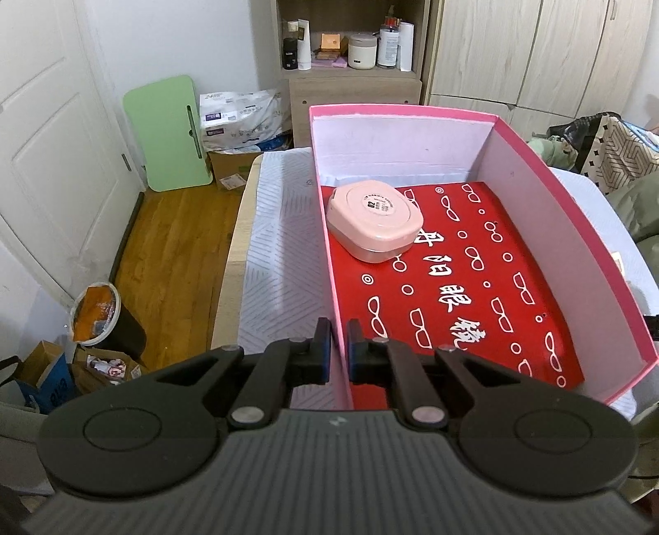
[request] Does the rounded pink case seen at (375, 220) come in narrower than 0.05 metres? Answer yes or no.
[reply] No.
[request] From the camera's view, to reach the rounded pink case seen at (375, 220), which way must the pink box seen at (536, 165) travel horizontally?
[reply] Left.
